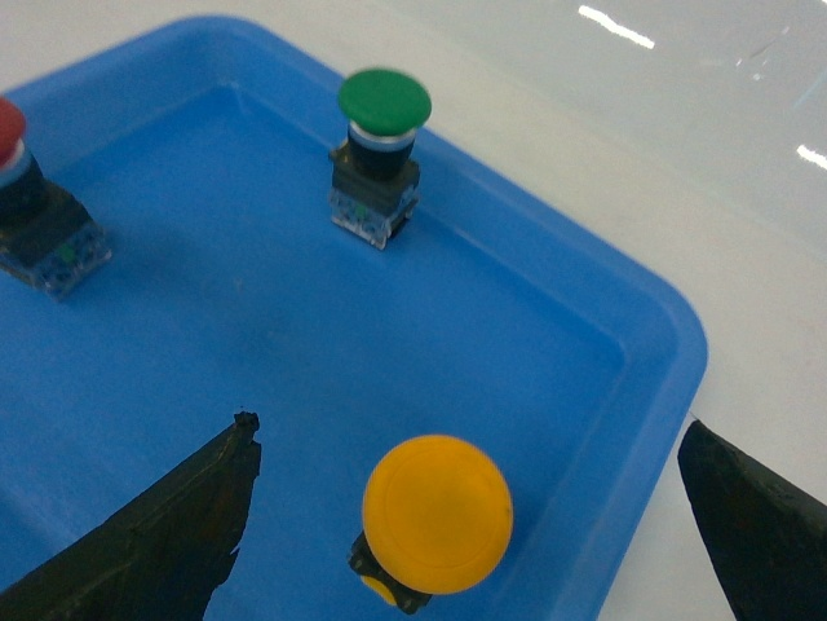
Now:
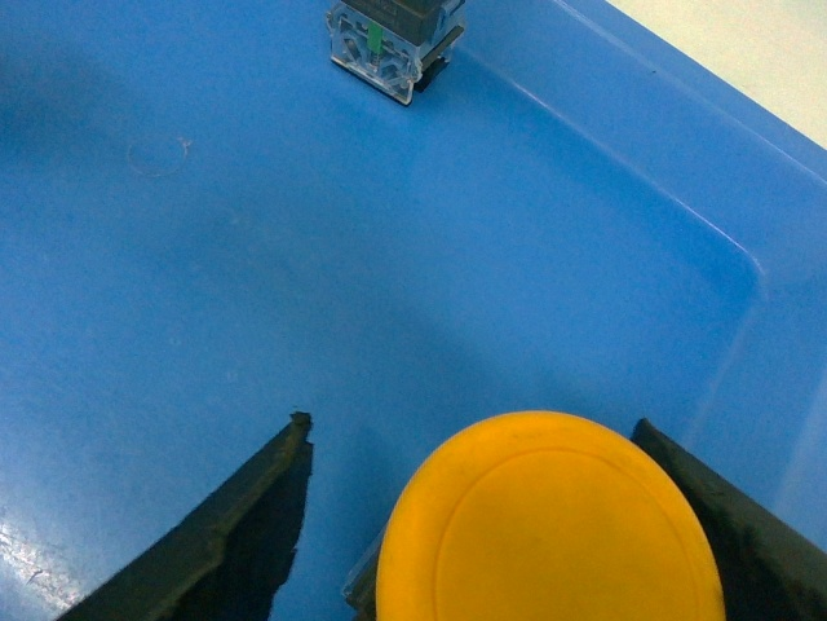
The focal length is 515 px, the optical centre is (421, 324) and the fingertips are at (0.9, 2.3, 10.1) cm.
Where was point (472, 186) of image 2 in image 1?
[428, 300]
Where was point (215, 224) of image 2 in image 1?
[258, 335]
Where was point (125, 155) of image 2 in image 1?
[201, 293]
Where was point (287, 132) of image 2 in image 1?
[305, 272]
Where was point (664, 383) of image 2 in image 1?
[561, 417]
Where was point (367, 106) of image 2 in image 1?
[357, 251]
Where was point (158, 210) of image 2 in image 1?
[222, 328]
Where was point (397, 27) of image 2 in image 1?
[373, 208]
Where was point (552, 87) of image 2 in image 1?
[478, 231]
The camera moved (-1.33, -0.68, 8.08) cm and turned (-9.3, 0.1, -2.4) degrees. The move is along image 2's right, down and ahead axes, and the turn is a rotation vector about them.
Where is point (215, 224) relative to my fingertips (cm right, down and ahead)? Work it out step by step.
Same point in image 1: (258, 335)
Lens distortion: small
Corrected for the turn = (258, 335) rotated by (9.3, -0.1, 2.4) degrees = (257, 244)
Shift in x = 257 - 215 = 42 px
Pixels from centre = 257 - 421 = -164 px
Depth = (focal length * move right - pixels from centre * move ahead) / shift = (515 * (-1.33) - (-164) * 8.08) / 42 = (-684.95 - (-1325.12)) / 42 = 640.17 / 42 = 15.2 cm
Right of the camera = (x - centre x) * depth / focal length = (215 - 421) * 15.2 / 515 = -6.1 cm
Down from the camera = (y - centre y) * depth / focal length = (224 - 324) * 15.2 / 515 = -3.0 cm
From the fingertips = (right, down, depth) - fingertips = (-6.1, -3.0, 15.2) - (0.9, 2.3, 10.1) = (-7.0, -5.3, 5.1) cm
Between the fingers? no
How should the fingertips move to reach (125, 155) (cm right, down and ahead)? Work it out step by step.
Same point in image 1: (201, 293)
Lens distortion: small
Corrected for the turn = (201, 293) rotated by (9.3, -0.1, 2.4) degrees = (198, 198)
Shift in x = 198 - 125 = 73 px
Pixels from centre = 198 - 421 = -223 px
Depth = (focal length * move right - pixels from centre * move ahead) / shift = (515 * (-1.33) - (-223) * 8.08) / 73 = (-684.95 - (-1801.84)) / 73 = 1116.89 / 73 = 15.3 cm
Right of the camera = (x - centre x) * depth / focal length = (125 - 421) * 15.3 / 515 = -8.8 cm
Down from the camera = (y - centre y) * depth / focal length = (155 - 324) * 15.3 / 515 = -5.0 cm
From the fingertips = (right, down, depth) - fingertips = (-8.8, -5.0, 15.3) - (0.9, 2.3, 10.1) = (-9.7, -7.3, 5.2) cm
Between the fingers? no
